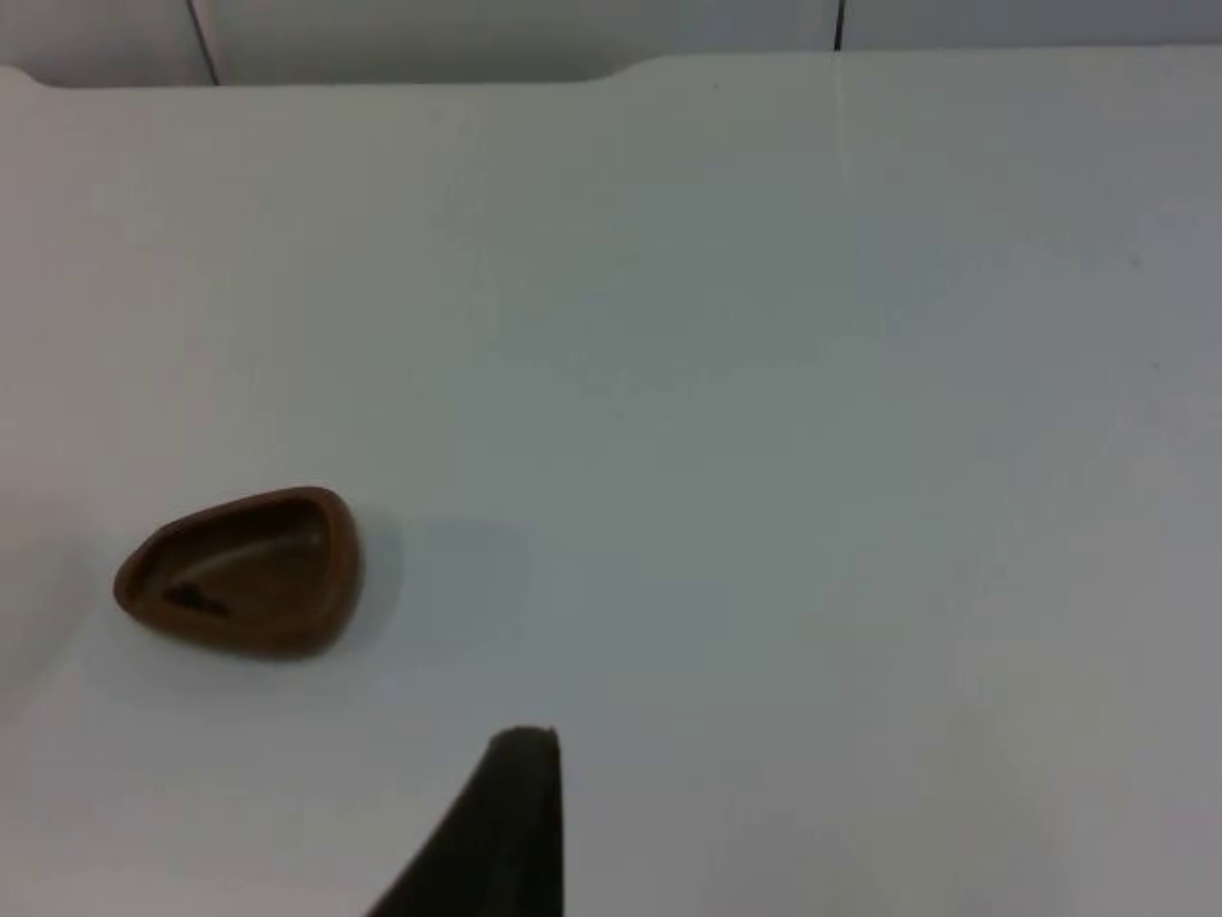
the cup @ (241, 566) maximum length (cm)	9.7
